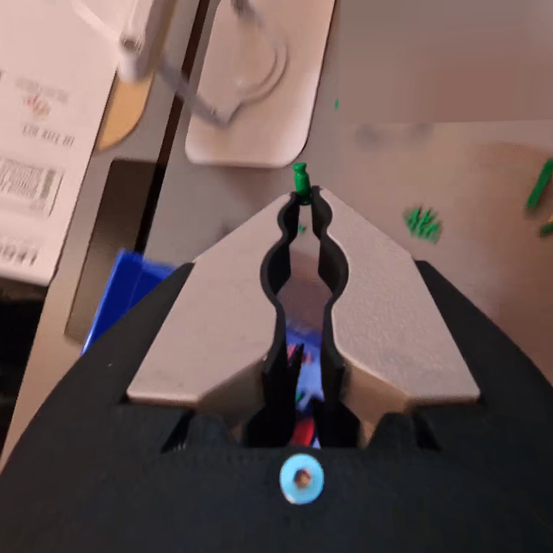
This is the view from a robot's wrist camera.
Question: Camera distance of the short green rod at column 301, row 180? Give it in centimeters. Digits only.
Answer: 13.3

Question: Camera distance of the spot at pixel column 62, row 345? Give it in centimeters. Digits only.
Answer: 53.2

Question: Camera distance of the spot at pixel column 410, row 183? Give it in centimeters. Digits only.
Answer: 29.5

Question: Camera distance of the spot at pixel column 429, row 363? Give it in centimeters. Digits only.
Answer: 6.9

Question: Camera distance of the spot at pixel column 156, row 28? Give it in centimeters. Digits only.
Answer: 23.1

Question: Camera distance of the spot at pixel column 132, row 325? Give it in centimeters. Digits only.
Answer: 8.2

